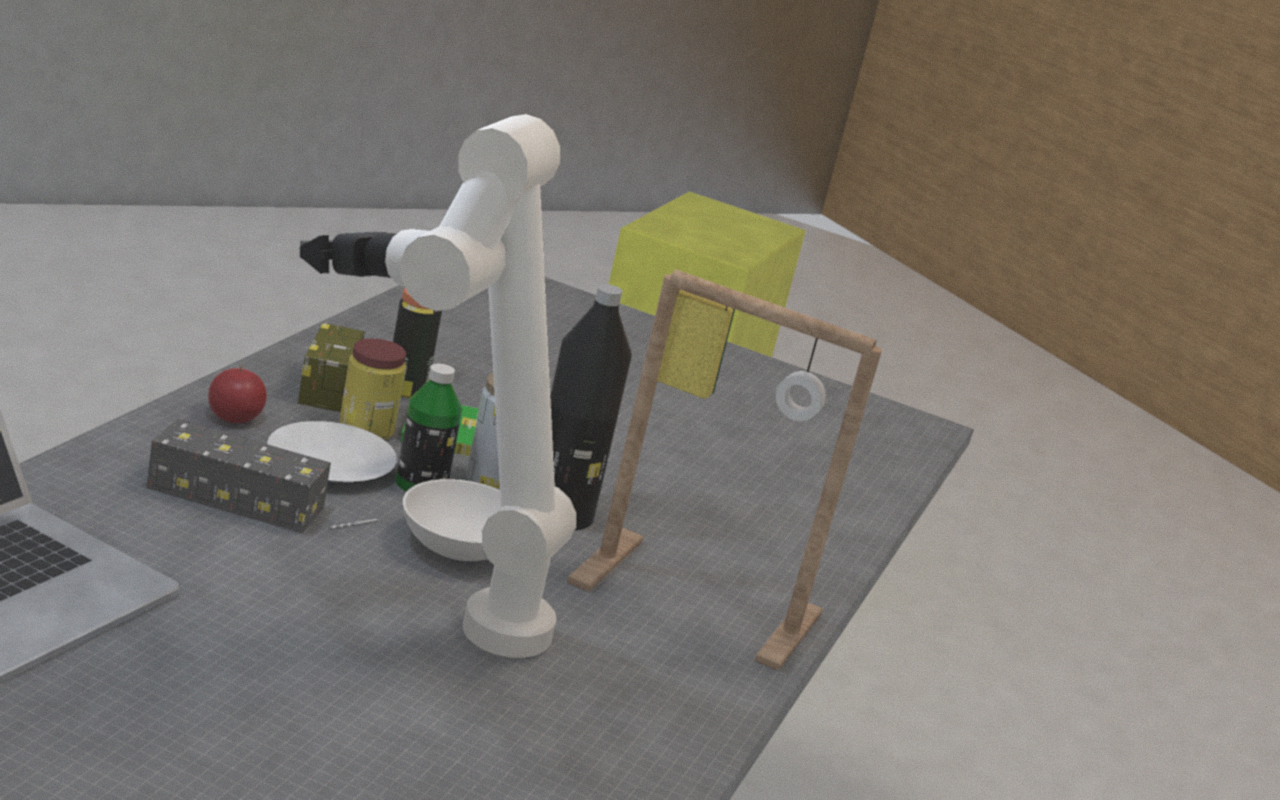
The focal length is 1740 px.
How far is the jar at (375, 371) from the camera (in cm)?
227.5
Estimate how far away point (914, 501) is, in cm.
248.4
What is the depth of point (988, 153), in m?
6.08
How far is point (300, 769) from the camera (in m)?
1.64
